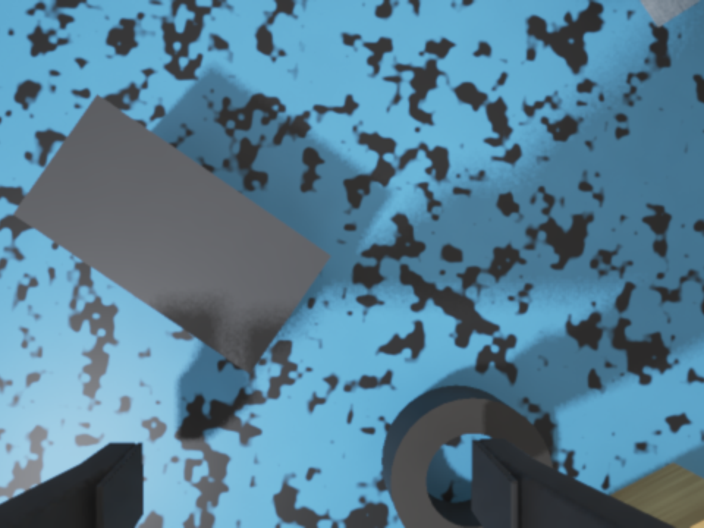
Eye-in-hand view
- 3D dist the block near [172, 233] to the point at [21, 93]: 97 mm
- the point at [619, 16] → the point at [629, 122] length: 40 mm
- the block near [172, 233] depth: 144 mm
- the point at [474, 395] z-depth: 189 mm
